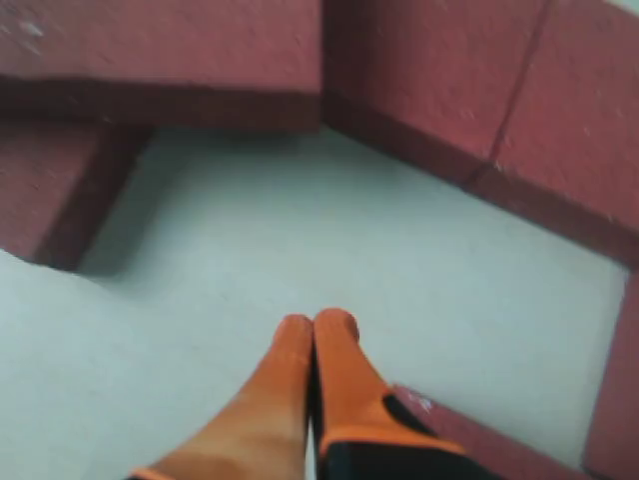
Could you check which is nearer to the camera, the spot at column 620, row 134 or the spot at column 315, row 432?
the spot at column 315, row 432
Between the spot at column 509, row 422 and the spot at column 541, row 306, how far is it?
69 mm
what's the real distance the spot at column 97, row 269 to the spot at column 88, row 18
141 mm
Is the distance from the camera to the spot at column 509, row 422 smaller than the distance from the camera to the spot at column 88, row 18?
nope
